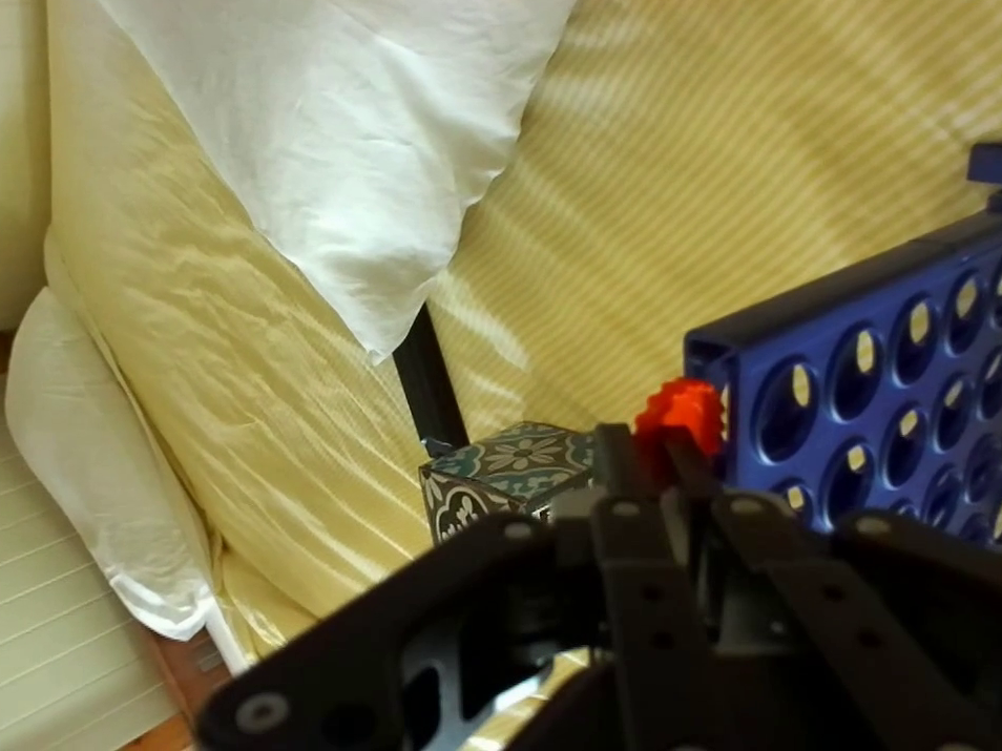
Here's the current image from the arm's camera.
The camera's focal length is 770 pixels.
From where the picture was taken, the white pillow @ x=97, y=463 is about 136.3 centimetres away.
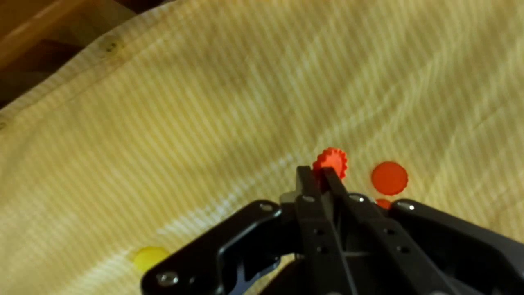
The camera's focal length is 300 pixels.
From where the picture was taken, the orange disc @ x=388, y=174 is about 27.8 centimetres away.
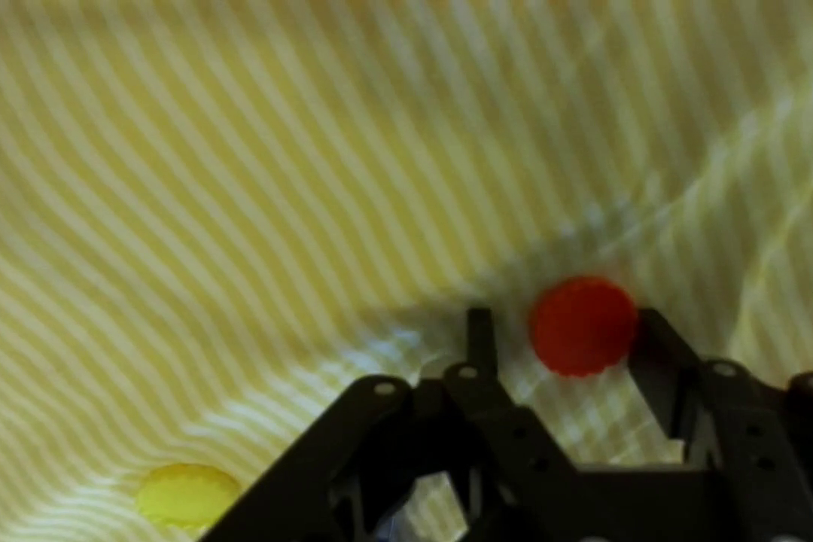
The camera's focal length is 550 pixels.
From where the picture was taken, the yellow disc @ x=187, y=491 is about 18.7 centimetres away.
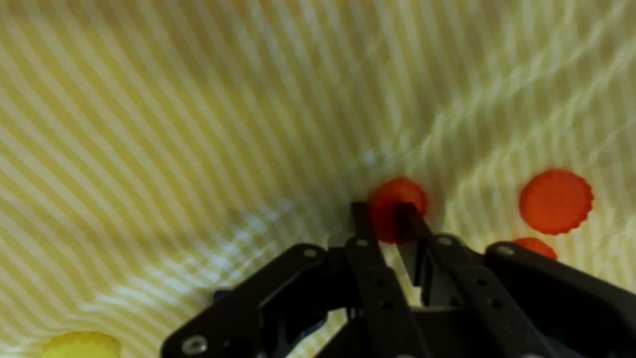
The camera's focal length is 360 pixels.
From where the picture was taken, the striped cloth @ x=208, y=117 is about 13.5 centimetres away.
